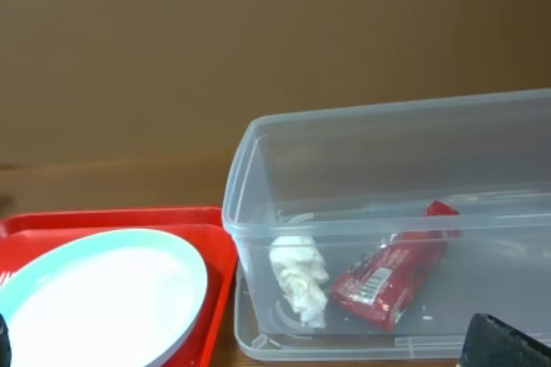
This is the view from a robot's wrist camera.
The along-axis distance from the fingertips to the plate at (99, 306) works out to 0.227 m.
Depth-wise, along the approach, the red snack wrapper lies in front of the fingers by 0.157 m.
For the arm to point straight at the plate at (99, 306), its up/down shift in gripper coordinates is 0.195 m down.
